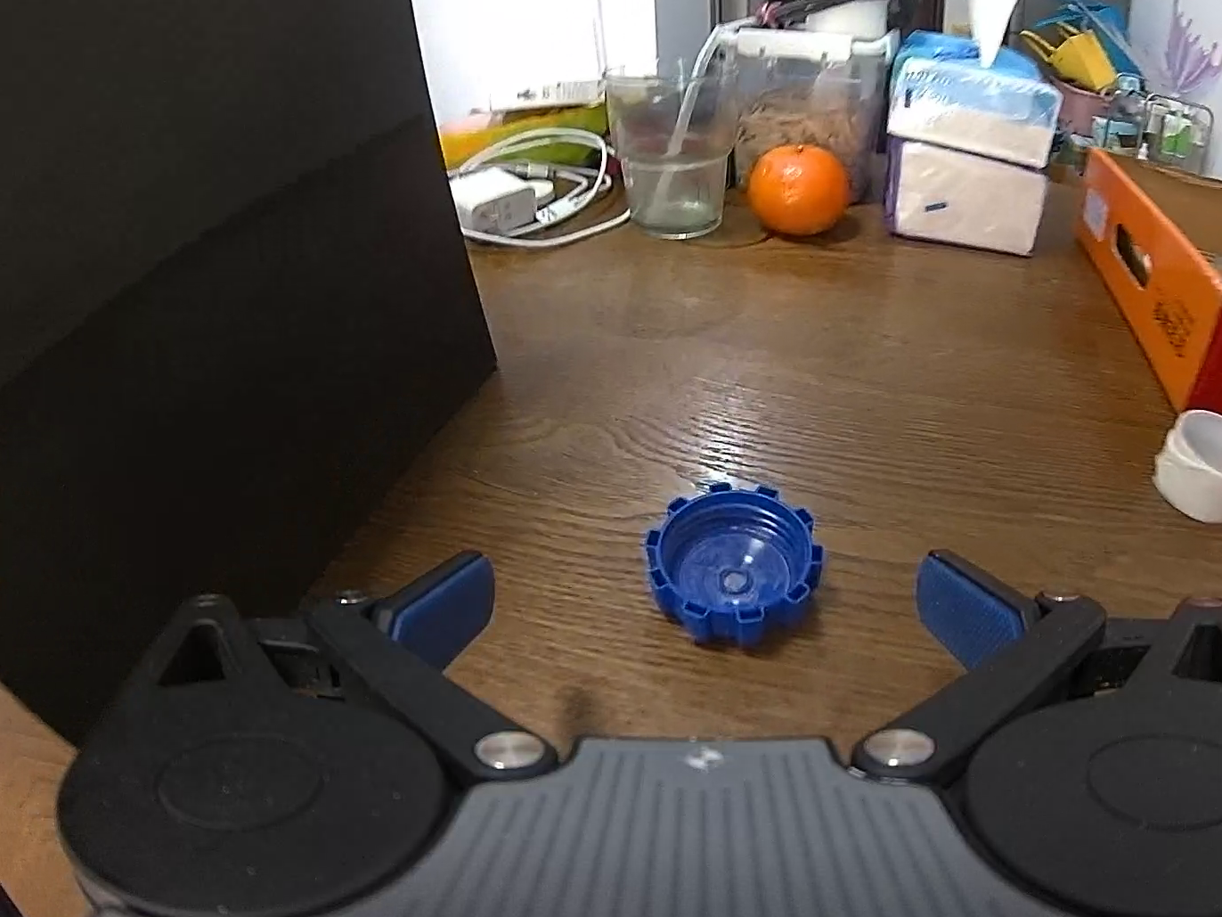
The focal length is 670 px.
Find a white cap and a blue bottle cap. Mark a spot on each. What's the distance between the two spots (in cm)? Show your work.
White cap: at (1202, 491), depth ≈ 21.2 cm
Blue bottle cap: at (733, 560), depth ≈ 20.6 cm
Difference in the image plane ≈ 19.1 cm
Depth difference = 21.2 − 20.6 = 0.6 cm
Distance = √(difference in the image plane² + depth difference²) = √(19.1² + 0.6²) = 19.1 cm
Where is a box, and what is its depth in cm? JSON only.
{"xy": [956, 198], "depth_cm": 39.0}
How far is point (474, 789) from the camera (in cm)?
5.2
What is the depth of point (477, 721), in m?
0.06
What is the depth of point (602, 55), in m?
2.49
